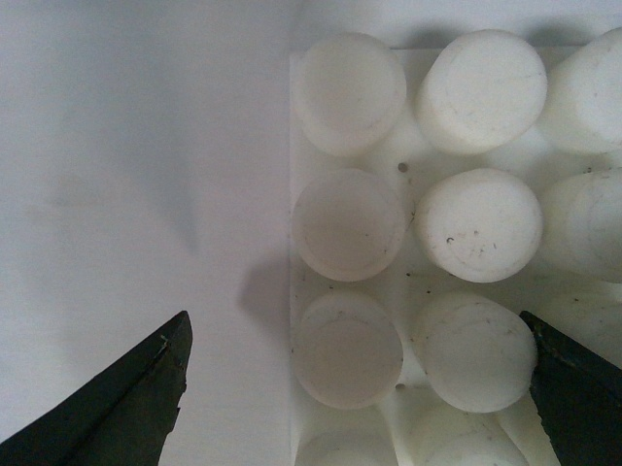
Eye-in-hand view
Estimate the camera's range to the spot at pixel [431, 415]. It's roughly 0.103 metres from the lens.
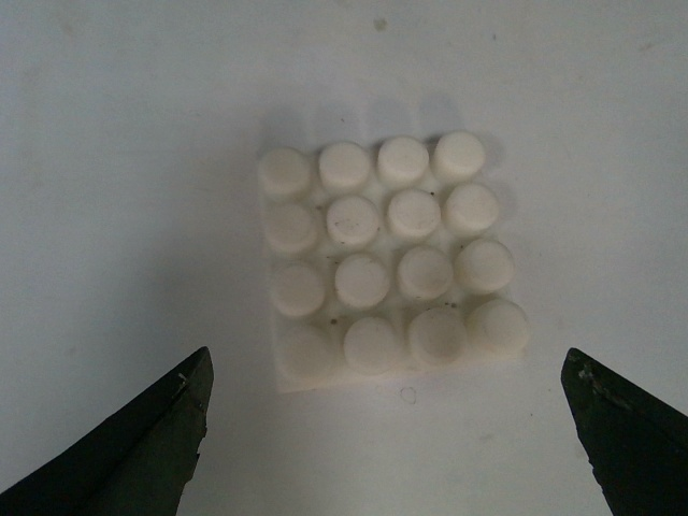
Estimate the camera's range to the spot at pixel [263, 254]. It's roughly 0.227 metres from the lens.
